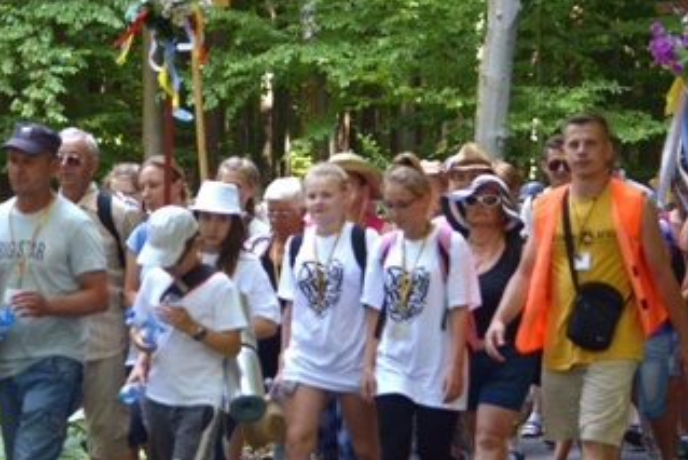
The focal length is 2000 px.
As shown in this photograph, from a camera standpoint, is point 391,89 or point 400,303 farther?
point 391,89

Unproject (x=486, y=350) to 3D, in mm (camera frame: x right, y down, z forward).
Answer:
(763, 649, 10764)

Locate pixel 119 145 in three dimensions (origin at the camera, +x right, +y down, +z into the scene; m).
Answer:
(-4.27, -1.60, 38.01)

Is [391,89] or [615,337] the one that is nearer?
[615,337]

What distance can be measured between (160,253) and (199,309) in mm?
298

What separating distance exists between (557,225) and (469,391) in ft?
6.80

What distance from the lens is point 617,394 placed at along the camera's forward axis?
30.6 ft

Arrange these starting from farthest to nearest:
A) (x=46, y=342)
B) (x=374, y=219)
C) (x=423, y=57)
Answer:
(x=423, y=57) → (x=374, y=219) → (x=46, y=342)

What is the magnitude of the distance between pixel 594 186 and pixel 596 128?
27cm

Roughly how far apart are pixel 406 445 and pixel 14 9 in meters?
22.5

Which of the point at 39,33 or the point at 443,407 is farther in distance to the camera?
the point at 39,33

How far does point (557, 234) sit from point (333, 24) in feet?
63.5

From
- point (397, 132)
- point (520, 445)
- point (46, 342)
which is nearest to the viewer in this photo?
point (46, 342)

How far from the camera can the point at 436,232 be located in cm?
1022

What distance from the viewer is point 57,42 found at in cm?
3292

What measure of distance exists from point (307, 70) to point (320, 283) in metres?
19.3

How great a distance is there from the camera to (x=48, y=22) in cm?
3147

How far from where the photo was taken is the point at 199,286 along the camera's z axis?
877 centimetres

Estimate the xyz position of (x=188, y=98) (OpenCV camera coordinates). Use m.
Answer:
(-2.50, -2.12, 32.12)

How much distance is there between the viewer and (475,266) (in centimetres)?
1143

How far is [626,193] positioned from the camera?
9.44 m

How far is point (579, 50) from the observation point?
2664cm

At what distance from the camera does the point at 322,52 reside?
92.1ft
